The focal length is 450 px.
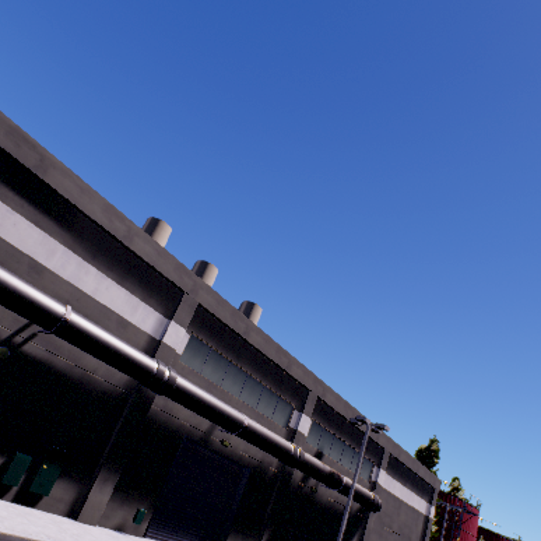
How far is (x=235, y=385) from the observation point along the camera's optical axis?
881 inches

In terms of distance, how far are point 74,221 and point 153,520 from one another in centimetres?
1297

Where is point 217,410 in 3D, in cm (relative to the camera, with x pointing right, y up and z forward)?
(-237, -625, 1921)

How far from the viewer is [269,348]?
78.4 feet

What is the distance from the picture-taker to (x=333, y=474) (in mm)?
25746

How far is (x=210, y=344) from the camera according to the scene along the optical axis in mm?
21112

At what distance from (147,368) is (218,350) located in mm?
5316

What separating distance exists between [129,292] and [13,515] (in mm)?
8687

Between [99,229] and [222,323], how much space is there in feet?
24.7

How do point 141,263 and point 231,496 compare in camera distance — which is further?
point 231,496

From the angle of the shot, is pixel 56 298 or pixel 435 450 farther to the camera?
pixel 435 450

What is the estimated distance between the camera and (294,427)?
83.9 ft

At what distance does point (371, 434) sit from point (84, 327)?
23640 millimetres

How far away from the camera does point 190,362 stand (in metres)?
20.3

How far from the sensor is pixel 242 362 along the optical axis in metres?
22.7

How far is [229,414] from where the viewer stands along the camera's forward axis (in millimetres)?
19777

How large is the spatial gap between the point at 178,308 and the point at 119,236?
4.08 metres

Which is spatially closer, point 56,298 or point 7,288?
point 7,288

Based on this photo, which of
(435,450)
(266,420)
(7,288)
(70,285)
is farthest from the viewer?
(435,450)

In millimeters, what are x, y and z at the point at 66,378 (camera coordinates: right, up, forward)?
(-7513, -4002, 15702)

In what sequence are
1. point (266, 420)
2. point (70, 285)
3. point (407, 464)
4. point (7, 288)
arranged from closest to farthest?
point (7, 288) < point (70, 285) < point (266, 420) < point (407, 464)

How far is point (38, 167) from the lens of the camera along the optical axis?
50.4 feet

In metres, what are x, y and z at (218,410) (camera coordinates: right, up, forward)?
(-2.32, -6.26, 19.26)
